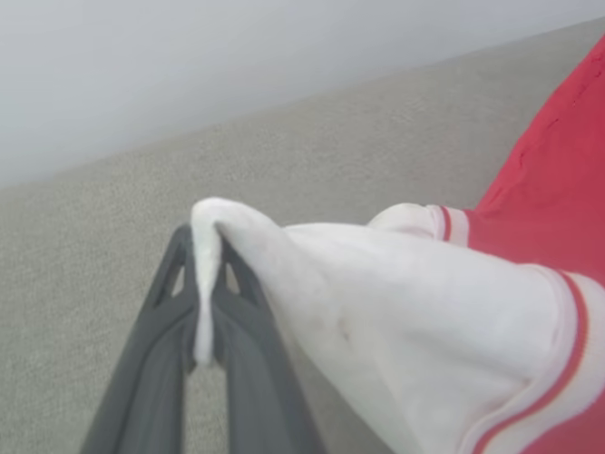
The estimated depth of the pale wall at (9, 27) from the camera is 414 millimeters.
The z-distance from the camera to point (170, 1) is 469 millimeters.
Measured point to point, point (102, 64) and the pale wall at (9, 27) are 104 millimeters apart.
